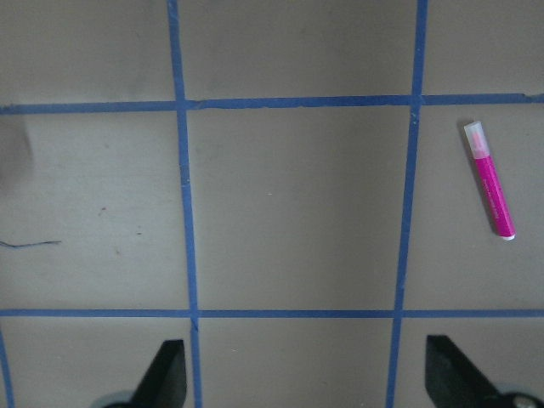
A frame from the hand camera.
Input: Given the gripper's current pointing direction, how far ahead of the fingertips is the magenta pen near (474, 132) (centimetres)?
Output: 25.0 centimetres
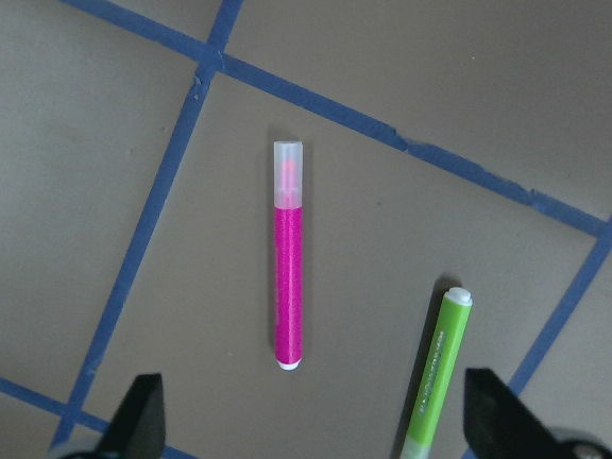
Input: Given the gripper's current pointing direction, how far ahead of the fingertips is the magenta pen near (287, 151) (centimetres)?
Output: 11.2 centimetres
